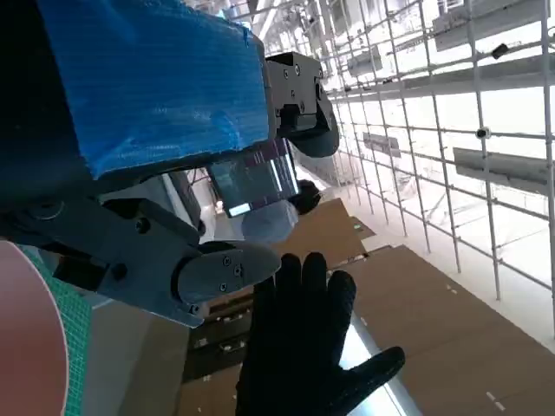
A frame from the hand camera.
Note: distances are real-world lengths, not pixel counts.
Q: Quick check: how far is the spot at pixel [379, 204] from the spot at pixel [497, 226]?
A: 1.85 m
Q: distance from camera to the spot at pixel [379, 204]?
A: 4.77 m
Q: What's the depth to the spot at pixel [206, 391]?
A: 2.56 m
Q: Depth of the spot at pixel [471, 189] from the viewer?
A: 3.21 m
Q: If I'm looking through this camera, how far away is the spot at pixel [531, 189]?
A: 2.57 m
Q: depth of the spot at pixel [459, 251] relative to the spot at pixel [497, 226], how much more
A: 0.47 m
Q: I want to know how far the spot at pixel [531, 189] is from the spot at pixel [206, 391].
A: 2.91 m
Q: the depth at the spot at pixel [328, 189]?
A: 4.96 m
